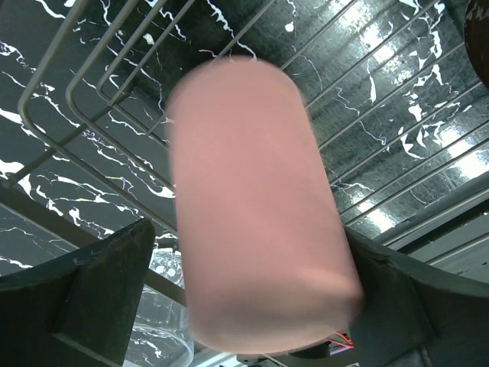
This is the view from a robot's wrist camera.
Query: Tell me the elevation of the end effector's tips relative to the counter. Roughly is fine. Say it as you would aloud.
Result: Ninety-nine millimetres
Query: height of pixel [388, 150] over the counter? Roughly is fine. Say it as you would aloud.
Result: Zero millimetres
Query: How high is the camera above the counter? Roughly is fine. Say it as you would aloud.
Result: Two hundred ten millimetres
